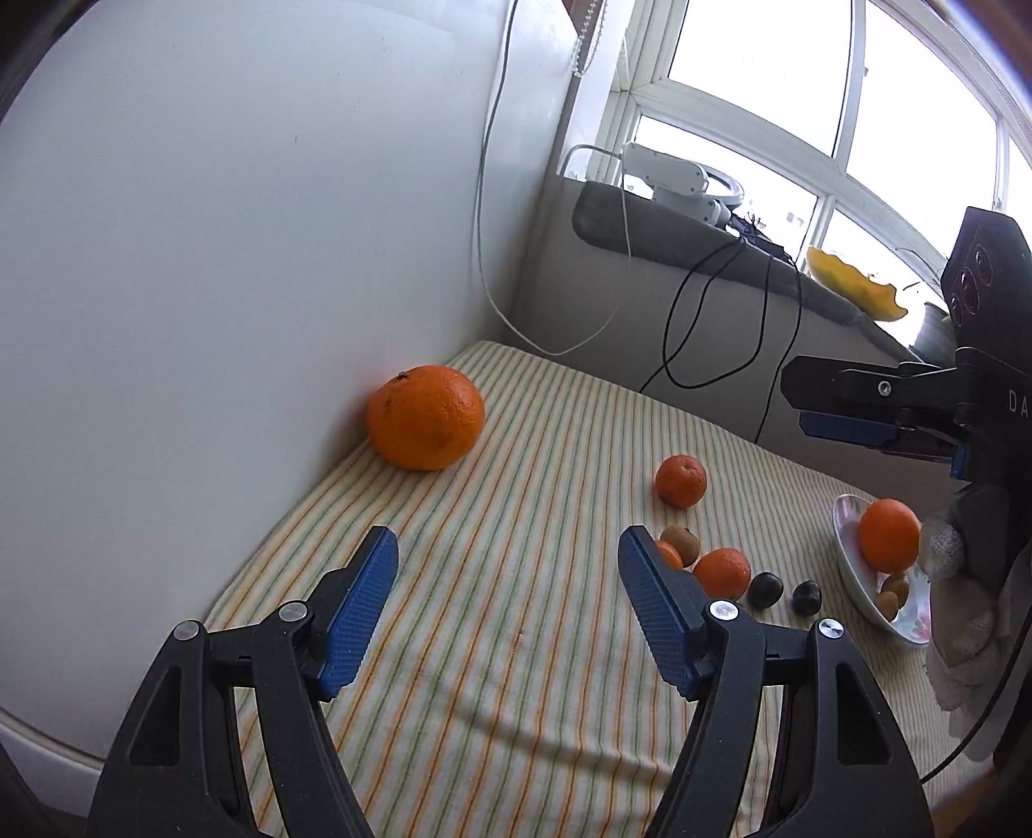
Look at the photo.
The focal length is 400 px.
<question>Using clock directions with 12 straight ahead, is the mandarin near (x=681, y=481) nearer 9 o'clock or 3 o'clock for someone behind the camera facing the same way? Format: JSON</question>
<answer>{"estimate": "3 o'clock"}</answer>
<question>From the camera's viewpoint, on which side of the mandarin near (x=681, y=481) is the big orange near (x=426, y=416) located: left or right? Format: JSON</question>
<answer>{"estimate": "left"}</answer>
